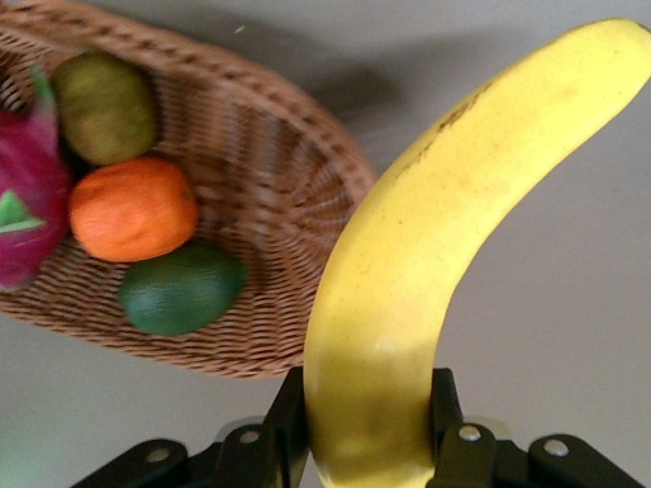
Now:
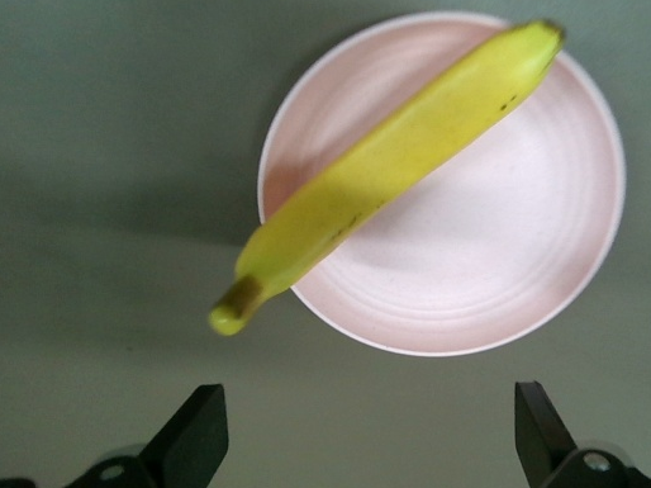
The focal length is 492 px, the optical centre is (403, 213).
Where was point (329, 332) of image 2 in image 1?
out of view
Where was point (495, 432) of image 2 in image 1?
out of view
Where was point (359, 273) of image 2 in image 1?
out of view
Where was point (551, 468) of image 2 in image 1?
on the gripper
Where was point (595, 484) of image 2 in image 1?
on the gripper
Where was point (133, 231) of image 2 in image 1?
hidden
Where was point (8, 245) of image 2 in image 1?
hidden
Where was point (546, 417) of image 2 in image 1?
on the gripper
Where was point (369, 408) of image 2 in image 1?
out of view
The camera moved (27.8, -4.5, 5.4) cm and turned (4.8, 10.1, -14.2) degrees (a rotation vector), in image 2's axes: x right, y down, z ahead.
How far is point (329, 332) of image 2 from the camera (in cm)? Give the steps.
In image 1: out of view, so can't triangulate
Depth ≈ 32.7 cm
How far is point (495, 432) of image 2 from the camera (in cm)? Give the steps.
In image 1: out of view, so can't triangulate
Depth ≈ 36.1 cm
